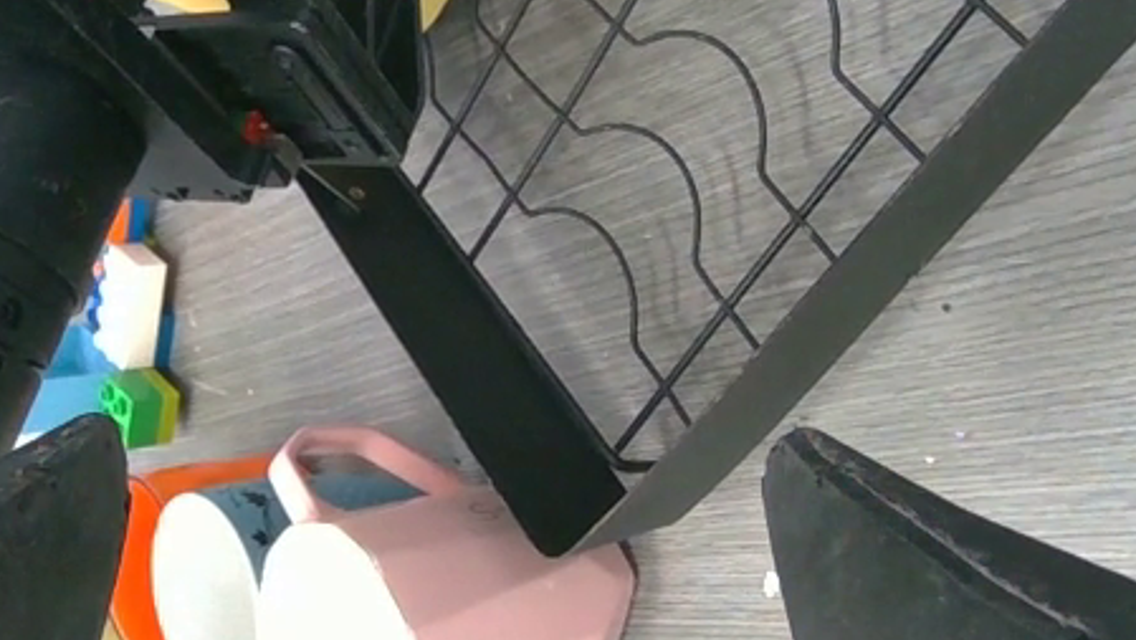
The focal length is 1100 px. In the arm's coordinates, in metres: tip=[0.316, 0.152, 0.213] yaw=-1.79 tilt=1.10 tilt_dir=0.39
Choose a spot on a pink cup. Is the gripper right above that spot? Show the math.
Pink cup: at (436, 628)
Going straight down, the gripper lands at: (1028, 358)
Gap right in the image ≈ -0.121 m
Gap up in the image ≈ -0.079 m
Image right, in the arm's axes = (cos(yaw), sin(yaw)) = (cos(-1.79), sin(-1.79)) = (-0.217, -0.976)
Image up, in the arm's axes = (-sin(yaw), cos(yaw)) = (0.976, -0.217)
Move = gap right × image right + gap up × image up = -0.121 × (-0.217, -0.976) + (-0.079) × (0.976, -0.217) = (-0.051, 0.135) m
Goal = tip + move = (0.316, 0.152) + (-0.051, 0.135) = (0.265, 0.287) m
Distance to move = √((-0.051)² + 0.135²) = 0.144 m
Lined up (within 0.02 m)? 0.144 ≥ 0.02, so no
